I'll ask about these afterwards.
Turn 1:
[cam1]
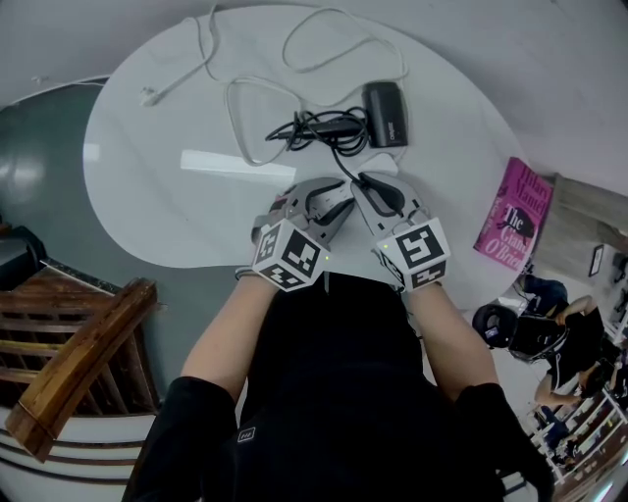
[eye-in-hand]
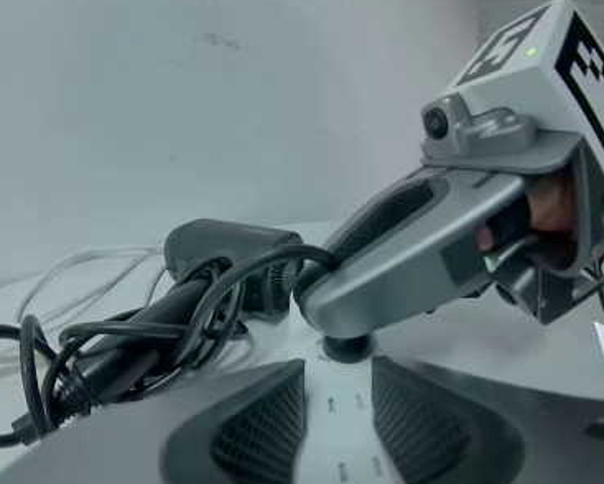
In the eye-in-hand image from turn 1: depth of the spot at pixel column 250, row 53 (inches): 14.6
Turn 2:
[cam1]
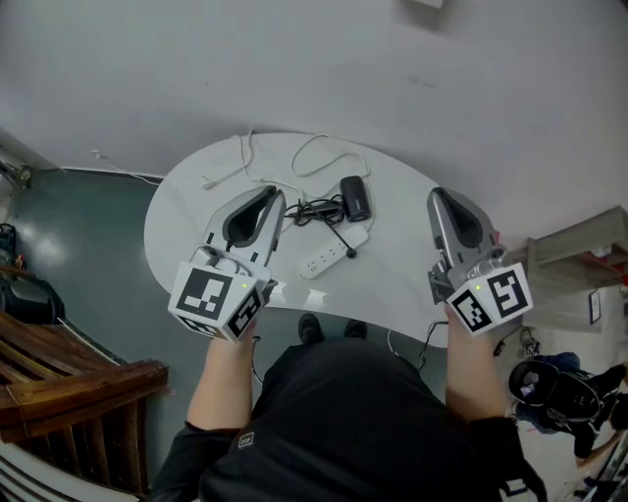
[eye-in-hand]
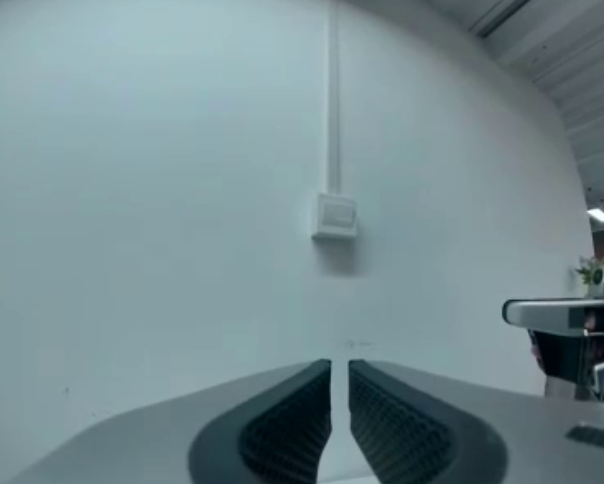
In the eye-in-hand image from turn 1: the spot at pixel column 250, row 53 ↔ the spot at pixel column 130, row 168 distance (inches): 10.8
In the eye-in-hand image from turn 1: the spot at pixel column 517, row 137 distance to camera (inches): 2.8
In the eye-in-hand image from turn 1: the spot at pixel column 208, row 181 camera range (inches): 15.6
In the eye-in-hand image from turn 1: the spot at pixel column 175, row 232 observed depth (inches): 8.6
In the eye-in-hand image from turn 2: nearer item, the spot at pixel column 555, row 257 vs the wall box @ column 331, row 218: wall box @ column 331, row 218
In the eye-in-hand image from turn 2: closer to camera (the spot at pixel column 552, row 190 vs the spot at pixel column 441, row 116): spot at pixel column 441, row 116
